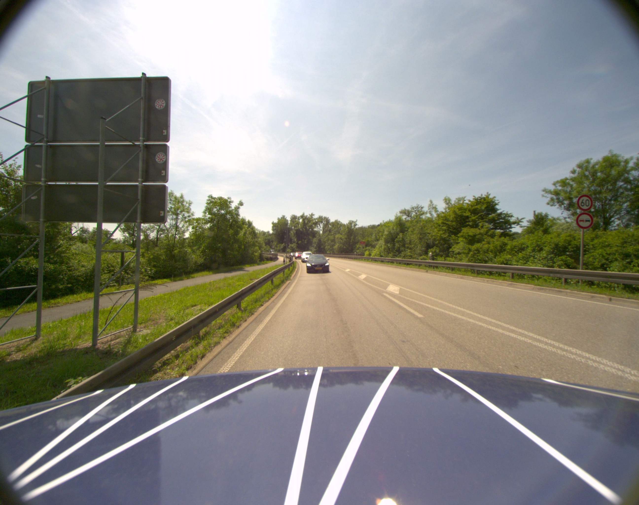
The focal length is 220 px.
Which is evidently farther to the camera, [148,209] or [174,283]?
[174,283]

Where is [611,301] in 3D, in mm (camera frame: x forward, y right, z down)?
(6039, 7831, 1250)

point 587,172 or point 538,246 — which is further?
point 587,172

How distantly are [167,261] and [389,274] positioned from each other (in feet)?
53.0

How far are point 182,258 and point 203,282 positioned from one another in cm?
474

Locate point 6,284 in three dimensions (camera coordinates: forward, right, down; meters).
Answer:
(7.99, -11.20, 1.04)

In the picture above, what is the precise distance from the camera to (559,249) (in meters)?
10.4

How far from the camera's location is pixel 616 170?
24.1m

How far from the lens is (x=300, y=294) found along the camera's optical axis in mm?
9279

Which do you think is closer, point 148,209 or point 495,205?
point 148,209

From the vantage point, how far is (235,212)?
22.2m

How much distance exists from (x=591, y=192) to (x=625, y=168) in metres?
3.05

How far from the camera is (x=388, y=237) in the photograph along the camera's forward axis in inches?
1124

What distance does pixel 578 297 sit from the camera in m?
6.71

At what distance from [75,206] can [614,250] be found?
17.0 m

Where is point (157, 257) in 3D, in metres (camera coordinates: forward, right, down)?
(15.35, -11.14, 0.17)

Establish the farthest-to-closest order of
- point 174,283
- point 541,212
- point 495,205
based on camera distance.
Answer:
point 541,212, point 495,205, point 174,283

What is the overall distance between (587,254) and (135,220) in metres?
16.8

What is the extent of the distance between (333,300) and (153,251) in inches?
553

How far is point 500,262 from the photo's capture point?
12.9m

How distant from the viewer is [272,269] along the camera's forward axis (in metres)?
19.8

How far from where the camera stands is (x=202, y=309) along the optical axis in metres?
6.34

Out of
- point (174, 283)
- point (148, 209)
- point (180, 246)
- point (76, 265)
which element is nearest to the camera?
point (148, 209)
